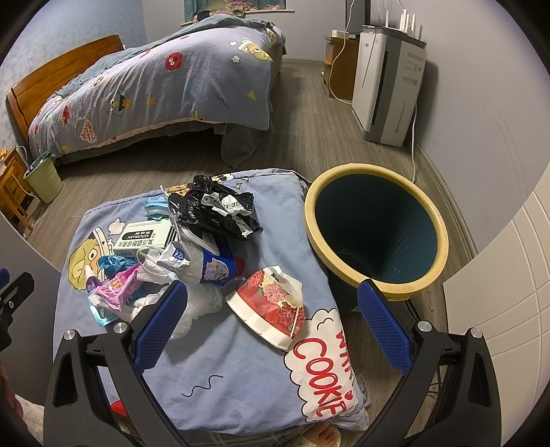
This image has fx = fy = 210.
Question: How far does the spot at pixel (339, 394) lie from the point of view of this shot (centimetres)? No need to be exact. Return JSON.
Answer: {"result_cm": 18}

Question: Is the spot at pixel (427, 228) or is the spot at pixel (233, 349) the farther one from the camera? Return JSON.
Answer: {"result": "spot at pixel (427, 228)"}

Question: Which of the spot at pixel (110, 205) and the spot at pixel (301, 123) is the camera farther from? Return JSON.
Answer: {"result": "spot at pixel (301, 123)"}

